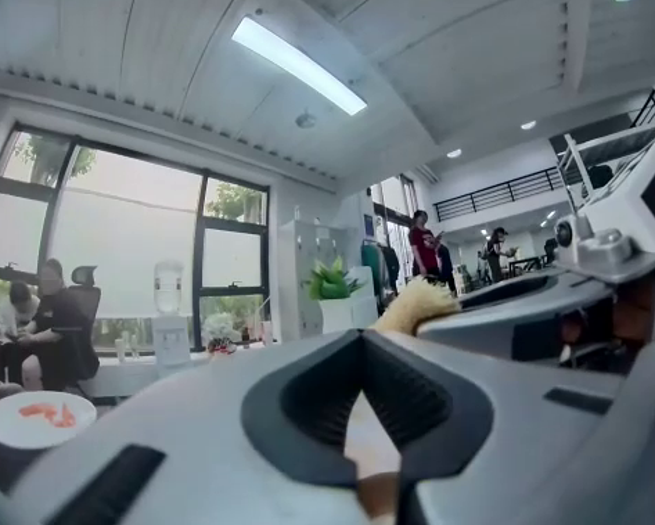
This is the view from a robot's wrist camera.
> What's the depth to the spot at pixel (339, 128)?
2.23 m
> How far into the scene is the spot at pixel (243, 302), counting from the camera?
2.73 m
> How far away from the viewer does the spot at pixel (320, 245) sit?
2.71 m
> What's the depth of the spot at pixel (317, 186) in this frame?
3.34 m
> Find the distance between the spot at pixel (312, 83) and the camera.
1.24 m
